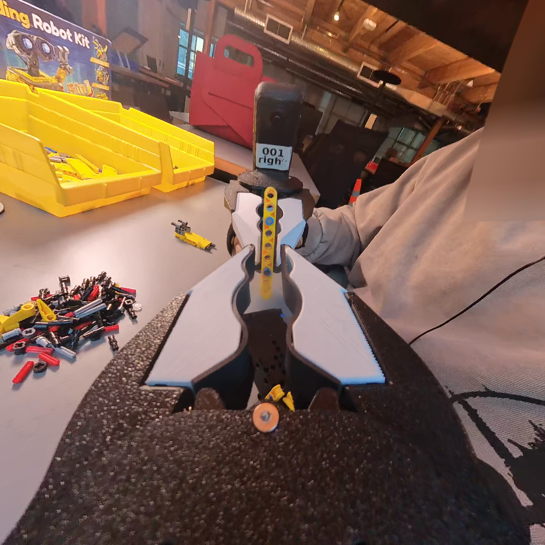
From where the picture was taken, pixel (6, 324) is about 18.2 cm away.
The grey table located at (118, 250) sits 30.8 cm from the camera.
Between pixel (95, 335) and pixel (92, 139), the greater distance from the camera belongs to pixel (92, 139).
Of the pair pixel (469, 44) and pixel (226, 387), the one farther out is pixel (469, 44).
